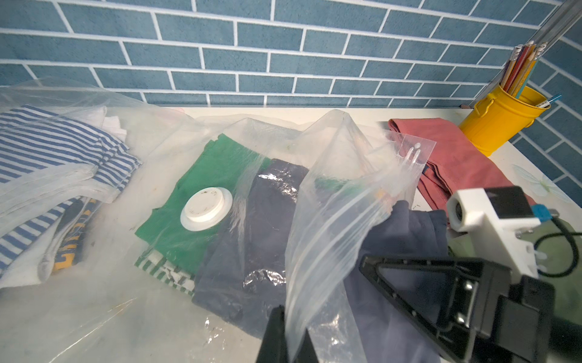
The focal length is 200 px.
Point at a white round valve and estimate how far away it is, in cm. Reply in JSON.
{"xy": [207, 207], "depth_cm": 25.6}
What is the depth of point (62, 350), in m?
0.189
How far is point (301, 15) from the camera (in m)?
0.350
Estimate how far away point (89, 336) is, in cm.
19.7
